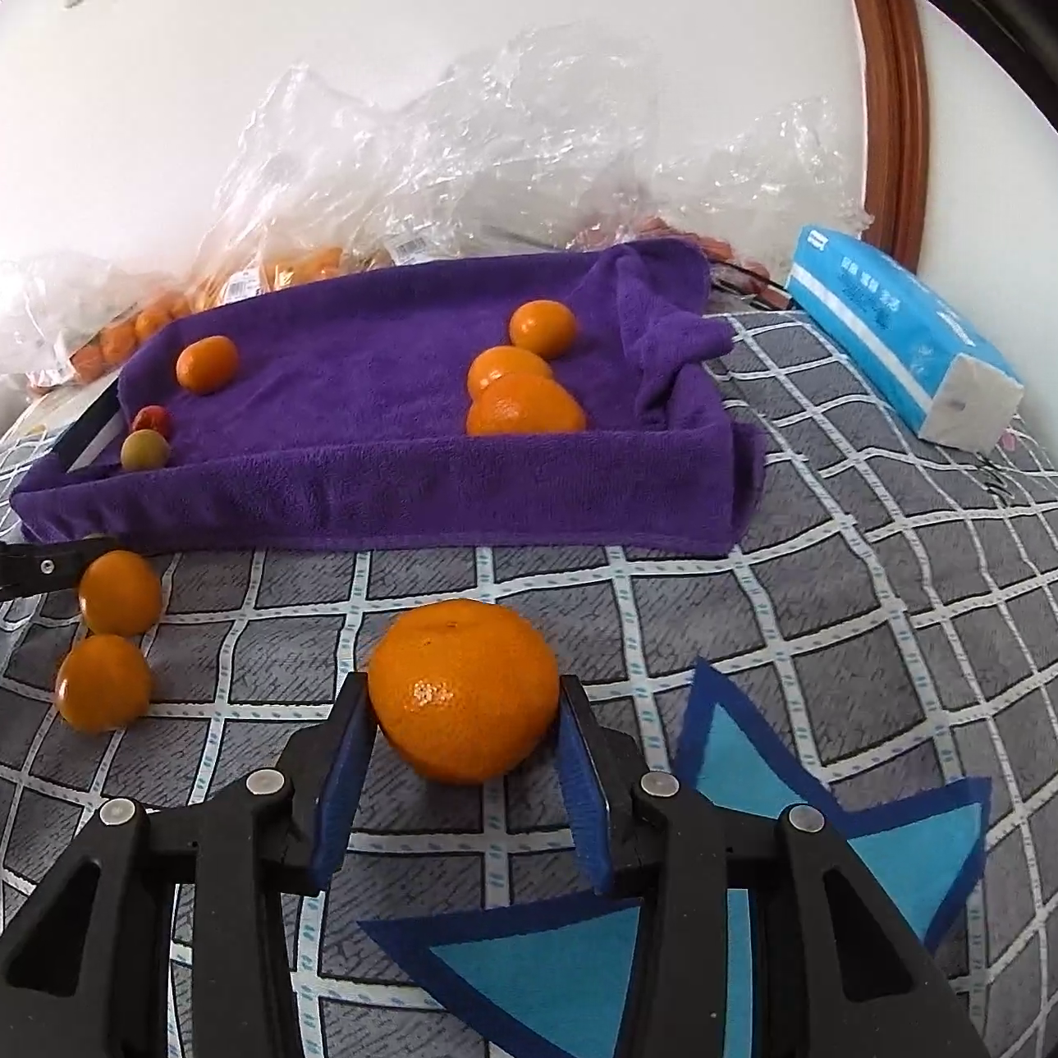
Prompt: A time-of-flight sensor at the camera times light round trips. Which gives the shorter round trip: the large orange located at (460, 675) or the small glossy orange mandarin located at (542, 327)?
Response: the large orange

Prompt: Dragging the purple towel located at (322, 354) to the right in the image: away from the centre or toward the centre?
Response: toward the centre

